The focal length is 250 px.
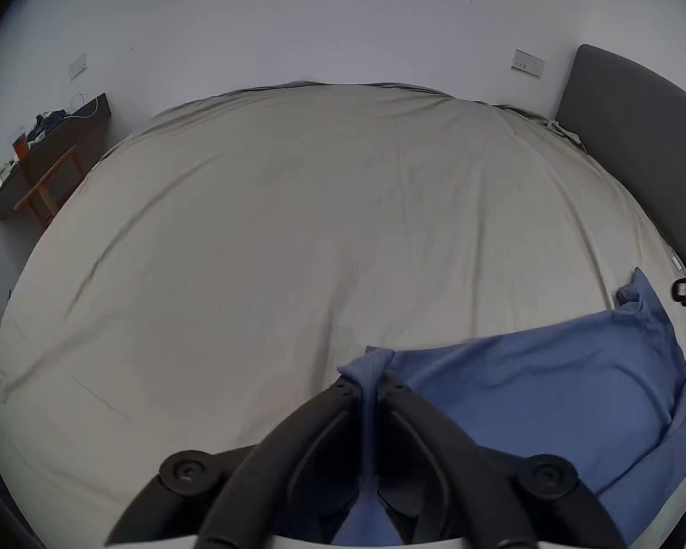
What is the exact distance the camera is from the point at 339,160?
1.362 ft

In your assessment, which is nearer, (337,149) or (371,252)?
(371,252)

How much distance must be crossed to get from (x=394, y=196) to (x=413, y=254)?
0.112m

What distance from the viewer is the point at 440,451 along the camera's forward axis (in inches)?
2.00

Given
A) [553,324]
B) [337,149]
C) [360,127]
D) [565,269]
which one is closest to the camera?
[553,324]

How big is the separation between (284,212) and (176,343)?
21.4cm

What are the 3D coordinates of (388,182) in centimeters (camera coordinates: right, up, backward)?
(7.0, 14.6, -37.2)

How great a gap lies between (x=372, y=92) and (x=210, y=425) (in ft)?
3.224

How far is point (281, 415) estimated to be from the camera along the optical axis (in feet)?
0.611

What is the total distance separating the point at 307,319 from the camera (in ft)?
0.786

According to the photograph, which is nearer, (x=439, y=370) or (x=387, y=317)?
(x=439, y=370)

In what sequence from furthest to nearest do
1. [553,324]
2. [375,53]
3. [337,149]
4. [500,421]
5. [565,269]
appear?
[375,53] > [337,149] > [565,269] > [553,324] > [500,421]

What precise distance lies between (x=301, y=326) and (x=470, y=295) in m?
0.182

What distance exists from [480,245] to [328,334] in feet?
0.734

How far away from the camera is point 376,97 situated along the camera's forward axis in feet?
2.270

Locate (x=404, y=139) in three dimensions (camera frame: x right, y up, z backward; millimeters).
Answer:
(126, 291, -476)

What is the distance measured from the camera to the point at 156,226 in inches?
12.90

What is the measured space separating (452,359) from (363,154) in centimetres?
37.9

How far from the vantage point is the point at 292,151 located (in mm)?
439

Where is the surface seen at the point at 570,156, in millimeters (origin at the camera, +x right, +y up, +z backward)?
(766, 407, -542)

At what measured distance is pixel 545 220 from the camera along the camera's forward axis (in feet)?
1.074

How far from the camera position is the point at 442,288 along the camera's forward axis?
10.10 inches
